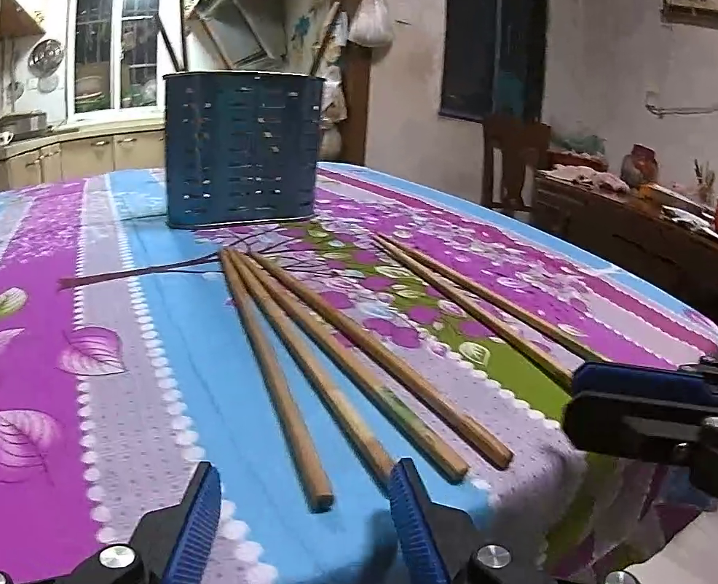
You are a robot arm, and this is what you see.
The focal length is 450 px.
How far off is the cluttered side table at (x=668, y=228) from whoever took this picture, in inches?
34.5 in.
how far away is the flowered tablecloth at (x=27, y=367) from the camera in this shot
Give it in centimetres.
16.4 cm.
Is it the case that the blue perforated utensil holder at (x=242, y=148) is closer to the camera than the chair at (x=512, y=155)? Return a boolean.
True
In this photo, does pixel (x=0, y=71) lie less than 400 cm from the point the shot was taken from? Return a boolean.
True
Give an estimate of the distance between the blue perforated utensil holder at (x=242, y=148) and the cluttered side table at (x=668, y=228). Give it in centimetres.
98.0 cm.
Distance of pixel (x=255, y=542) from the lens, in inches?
4.2 in.
